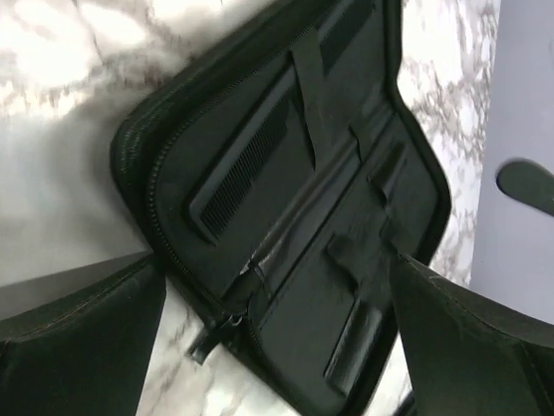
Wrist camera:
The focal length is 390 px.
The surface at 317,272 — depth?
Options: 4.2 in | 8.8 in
8.8 in

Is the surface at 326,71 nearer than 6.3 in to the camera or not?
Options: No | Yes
No

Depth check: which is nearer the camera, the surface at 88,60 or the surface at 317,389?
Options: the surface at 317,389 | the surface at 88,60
the surface at 88,60

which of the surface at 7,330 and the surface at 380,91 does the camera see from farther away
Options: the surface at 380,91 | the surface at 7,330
the surface at 380,91

